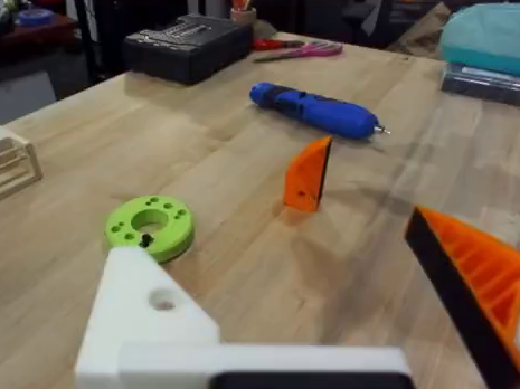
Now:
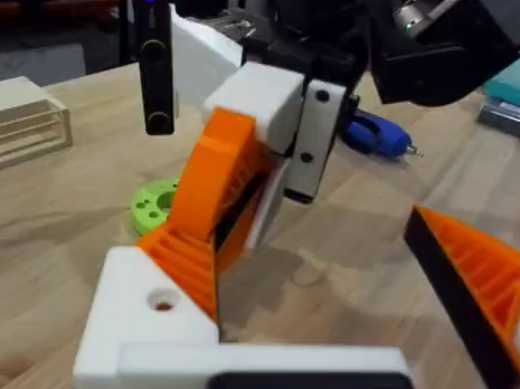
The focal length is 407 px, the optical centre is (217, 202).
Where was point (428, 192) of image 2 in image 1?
[402, 169]
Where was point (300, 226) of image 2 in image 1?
[278, 223]
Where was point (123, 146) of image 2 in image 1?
[94, 171]
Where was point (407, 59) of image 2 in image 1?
moved
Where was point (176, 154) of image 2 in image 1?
[148, 172]
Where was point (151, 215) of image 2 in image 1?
[127, 237]
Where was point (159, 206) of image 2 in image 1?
[134, 226]
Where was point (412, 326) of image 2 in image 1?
[400, 307]
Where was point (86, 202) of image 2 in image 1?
[62, 234]
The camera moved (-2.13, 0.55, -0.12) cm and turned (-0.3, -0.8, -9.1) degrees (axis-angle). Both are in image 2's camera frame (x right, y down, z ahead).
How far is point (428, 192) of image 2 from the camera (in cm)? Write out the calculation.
Same point in image 1: (402, 169)
Lens distortion: small
Corrected for the turn = (402, 169) rotated by (0.3, 0.8, 9.1) degrees = (412, 197)
Shift in x = 412 - 428 = -16 px
Pixels from centre = 412 - 217 = 195 px
Depth = (focal length * move right - pixels from centre * move ahead) / shift = (407 * (-2.13) - 195 * (-0.12)) / (-16) = (-866.91 - (-23.4)) / (-16) = -843.51 / (-16) = 52.7 cm
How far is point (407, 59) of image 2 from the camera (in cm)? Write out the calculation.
Same point in image 1: it moved, so can't triangulate
Estimated depth ≈ 27.2 cm
